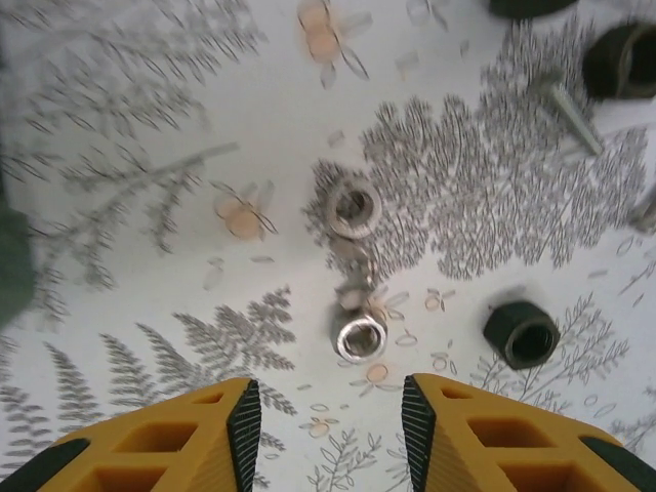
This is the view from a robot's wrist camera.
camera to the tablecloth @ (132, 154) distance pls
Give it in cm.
Around 12 centimeters
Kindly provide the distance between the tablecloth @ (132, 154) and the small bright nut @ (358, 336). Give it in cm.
Around 10 centimeters
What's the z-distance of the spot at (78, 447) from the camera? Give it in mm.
Around 62 millimeters
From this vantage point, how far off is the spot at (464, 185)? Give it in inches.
Around 6 inches
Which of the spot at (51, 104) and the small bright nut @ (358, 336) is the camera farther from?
The small bright nut @ (358, 336)
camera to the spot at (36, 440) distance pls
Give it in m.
Around 0.15 meters
